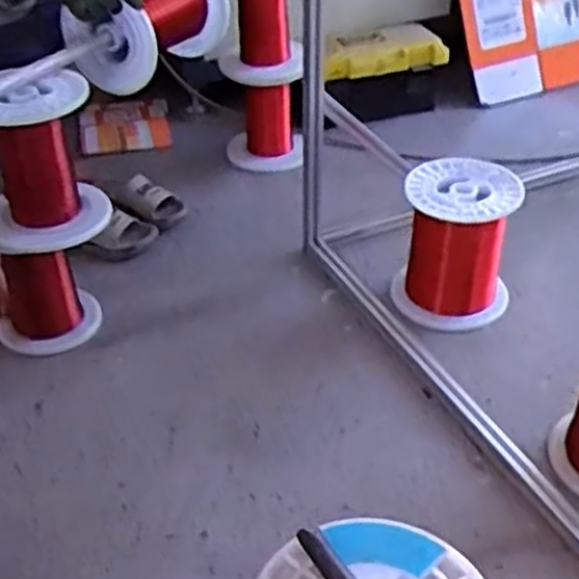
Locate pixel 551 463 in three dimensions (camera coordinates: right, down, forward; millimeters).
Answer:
(381, 253, 1190)

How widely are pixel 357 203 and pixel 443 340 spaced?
1.424 feet

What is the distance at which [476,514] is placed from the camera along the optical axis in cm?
112.8

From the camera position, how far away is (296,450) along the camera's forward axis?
1236 millimetres

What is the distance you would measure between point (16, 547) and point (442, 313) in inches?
32.11

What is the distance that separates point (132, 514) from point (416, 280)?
65.4 centimetres

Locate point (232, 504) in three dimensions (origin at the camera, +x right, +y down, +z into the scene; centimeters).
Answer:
(-8.2, 30.8, 114.5)

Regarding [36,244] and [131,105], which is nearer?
[36,244]

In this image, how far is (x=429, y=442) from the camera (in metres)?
1.239

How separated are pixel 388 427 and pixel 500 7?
1330 mm

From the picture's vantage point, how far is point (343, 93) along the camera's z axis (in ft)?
6.603

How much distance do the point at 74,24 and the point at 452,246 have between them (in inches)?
30.42

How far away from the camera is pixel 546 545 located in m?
1.099

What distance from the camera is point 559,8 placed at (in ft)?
7.205

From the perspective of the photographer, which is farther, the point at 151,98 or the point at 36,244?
the point at 151,98

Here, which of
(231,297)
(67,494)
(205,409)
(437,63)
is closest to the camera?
(67,494)

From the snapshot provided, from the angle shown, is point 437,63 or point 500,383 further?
point 437,63

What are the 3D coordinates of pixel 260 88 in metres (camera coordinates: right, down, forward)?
(-0.069, -0.468, 1.909)

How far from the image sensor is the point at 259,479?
3.919 ft

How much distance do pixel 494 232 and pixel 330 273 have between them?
32.6cm

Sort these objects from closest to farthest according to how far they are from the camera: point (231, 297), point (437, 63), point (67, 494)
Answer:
1. point (67, 494)
2. point (231, 297)
3. point (437, 63)

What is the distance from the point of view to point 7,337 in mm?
1438

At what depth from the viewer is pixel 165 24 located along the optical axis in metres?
1.572
